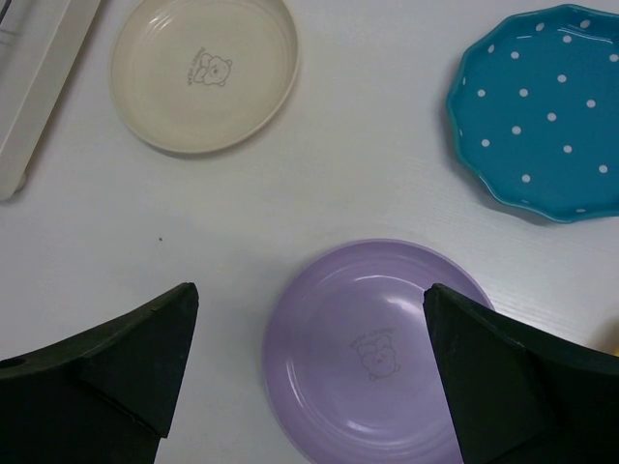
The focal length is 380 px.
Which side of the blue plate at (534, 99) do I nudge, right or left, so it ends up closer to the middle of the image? Right
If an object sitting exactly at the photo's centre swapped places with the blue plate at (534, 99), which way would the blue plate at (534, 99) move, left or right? Left
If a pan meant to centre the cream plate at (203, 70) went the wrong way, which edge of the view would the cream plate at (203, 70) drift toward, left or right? Left
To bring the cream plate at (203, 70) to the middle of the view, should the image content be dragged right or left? Right
